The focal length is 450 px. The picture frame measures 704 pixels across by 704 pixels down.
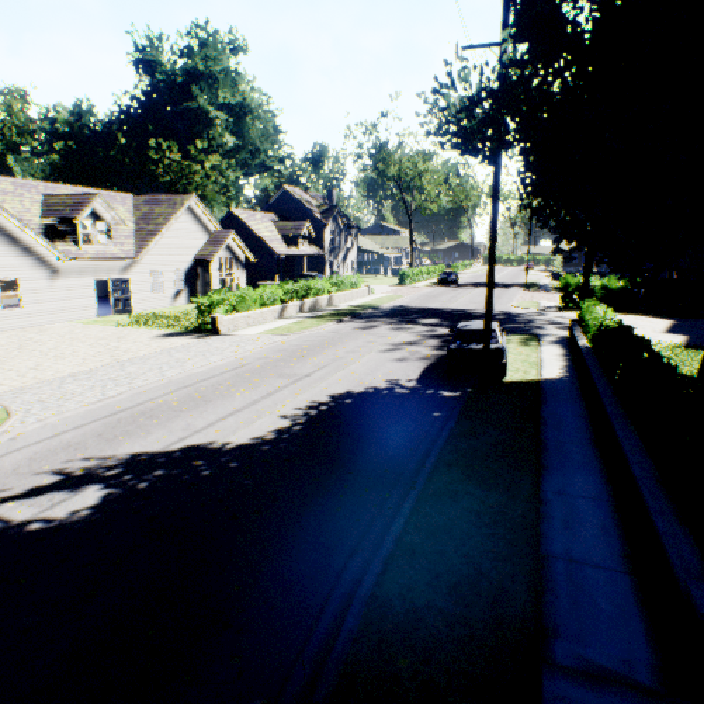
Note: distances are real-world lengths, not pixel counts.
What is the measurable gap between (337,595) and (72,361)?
15.3m

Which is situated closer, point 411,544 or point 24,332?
point 411,544

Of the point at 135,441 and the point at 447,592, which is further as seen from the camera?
the point at 135,441

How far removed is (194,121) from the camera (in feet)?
213

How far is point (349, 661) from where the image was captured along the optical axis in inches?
181

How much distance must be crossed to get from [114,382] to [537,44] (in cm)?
1397

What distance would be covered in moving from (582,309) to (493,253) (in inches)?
395

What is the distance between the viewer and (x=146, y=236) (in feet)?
99.3

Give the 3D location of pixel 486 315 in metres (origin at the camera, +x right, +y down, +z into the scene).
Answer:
(3.74, -1.01, 12.07)

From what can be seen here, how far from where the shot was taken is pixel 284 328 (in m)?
23.3

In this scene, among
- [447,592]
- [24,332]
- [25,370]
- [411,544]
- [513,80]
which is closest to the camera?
[447,592]

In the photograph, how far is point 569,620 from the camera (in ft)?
16.2

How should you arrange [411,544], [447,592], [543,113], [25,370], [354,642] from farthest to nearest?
[25,370], [543,113], [411,544], [447,592], [354,642]

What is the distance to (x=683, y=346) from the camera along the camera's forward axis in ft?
63.0

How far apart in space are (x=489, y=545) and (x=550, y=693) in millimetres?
2117

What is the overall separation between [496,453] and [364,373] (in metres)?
6.89

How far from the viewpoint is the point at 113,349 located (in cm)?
1911

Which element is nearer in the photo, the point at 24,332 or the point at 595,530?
the point at 595,530

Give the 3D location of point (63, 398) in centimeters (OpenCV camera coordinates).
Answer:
(-774, 124, 1290)

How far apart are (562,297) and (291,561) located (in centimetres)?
3169

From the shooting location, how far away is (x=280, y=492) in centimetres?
795

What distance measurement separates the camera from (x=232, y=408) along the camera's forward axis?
12.0 m

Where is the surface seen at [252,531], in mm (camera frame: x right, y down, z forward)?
(-1449, 2659, 6894)
